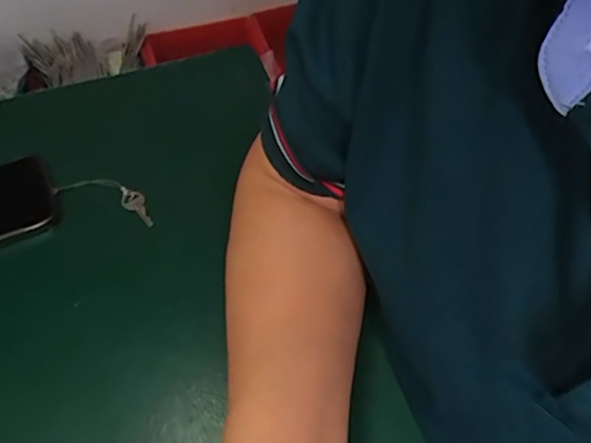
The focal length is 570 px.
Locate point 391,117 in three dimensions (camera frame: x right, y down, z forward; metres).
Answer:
(0.043, -0.047, 0.252)

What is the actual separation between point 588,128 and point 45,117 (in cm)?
44.6

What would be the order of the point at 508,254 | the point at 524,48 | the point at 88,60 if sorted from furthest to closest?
the point at 88,60 > the point at 508,254 > the point at 524,48

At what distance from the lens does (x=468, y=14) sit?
0.206 m

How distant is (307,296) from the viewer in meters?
0.308

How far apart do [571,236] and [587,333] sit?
37mm

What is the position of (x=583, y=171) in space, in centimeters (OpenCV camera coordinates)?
(9.5, -1.6, 18.2)

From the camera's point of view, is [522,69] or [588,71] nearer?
[588,71]

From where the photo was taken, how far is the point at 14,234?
419mm

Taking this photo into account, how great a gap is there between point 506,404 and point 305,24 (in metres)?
0.199

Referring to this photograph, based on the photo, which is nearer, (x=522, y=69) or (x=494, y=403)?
(x=522, y=69)

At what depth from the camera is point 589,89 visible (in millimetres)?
157

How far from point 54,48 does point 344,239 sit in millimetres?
1398

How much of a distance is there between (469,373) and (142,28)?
152.9cm

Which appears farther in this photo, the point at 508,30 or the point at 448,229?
the point at 448,229

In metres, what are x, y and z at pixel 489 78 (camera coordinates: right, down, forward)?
(0.071, -0.052, 0.204)

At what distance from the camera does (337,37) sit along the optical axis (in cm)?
26.7

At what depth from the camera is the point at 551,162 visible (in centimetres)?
19.1

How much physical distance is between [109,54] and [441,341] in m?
1.411

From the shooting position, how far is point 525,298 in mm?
214

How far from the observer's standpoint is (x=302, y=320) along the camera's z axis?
0.296 m

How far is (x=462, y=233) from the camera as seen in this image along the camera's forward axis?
22.9 cm

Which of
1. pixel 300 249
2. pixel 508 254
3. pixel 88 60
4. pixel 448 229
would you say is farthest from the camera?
pixel 88 60
